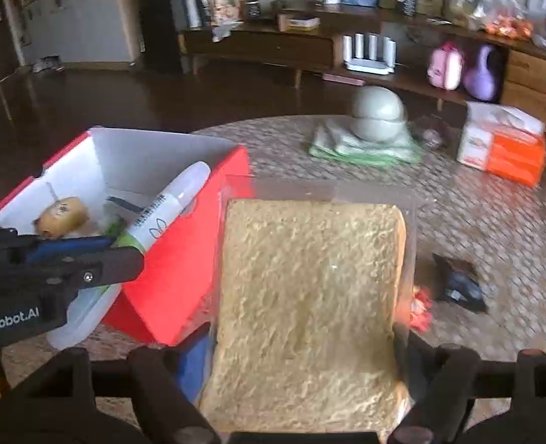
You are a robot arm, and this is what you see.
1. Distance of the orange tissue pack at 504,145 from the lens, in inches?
Approximately 18.1in.
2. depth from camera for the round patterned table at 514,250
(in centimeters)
Approximately 38.3cm.
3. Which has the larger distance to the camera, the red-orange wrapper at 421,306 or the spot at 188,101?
The spot at 188,101.
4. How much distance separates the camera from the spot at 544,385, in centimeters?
Approximately 6.6cm.
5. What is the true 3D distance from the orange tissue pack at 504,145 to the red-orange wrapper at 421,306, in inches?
Approximately 12.0in.
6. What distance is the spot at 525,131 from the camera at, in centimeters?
Approximately 45.2cm.
